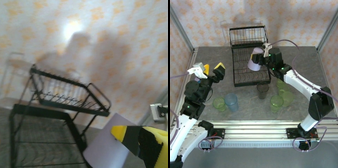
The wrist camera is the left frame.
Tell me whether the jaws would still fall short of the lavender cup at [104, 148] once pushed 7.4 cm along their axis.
Yes.

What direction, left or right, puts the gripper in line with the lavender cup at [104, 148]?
right

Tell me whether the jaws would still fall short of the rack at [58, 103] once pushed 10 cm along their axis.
Yes.

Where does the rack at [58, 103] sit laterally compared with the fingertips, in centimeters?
left: 2.9

